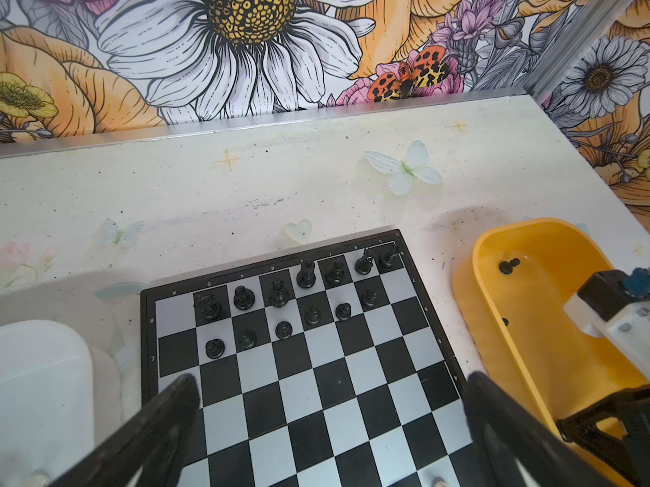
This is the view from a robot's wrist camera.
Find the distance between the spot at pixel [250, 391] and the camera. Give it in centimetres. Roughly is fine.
25 cm
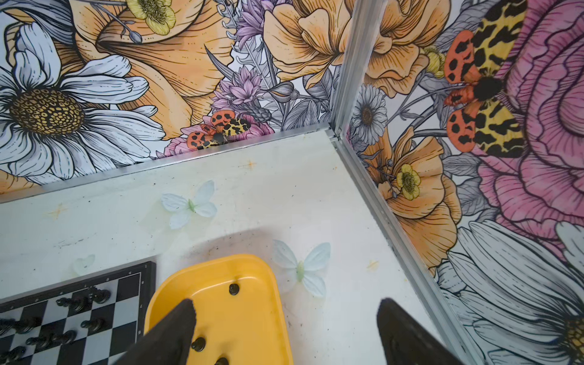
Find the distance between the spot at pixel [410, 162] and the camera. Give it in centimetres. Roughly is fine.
37 cm
